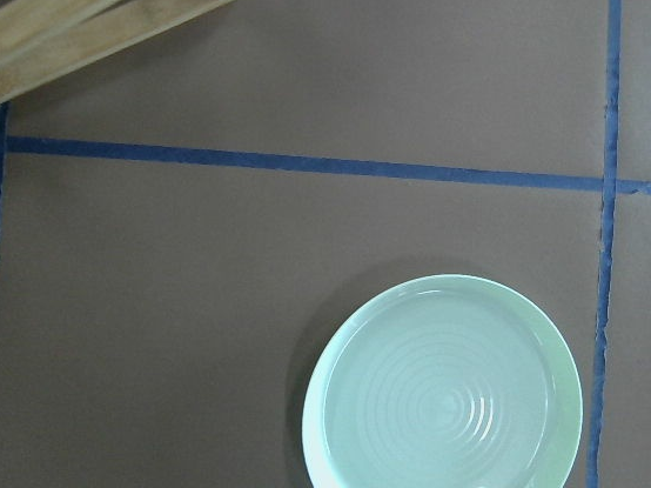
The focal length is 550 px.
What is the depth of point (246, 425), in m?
0.353
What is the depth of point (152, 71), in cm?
34.5
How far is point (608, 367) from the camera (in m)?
0.395
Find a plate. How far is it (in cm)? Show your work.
Pixel: (445, 387)
Opposite edges: (310, 381), (578, 381)
Apparent span = 578 - 310 = 268 px
Real span ~ 18.3 cm
Distance from the camera = focal length * real span / apparent span = 550 * 18.3 / 268 = 37.6 cm
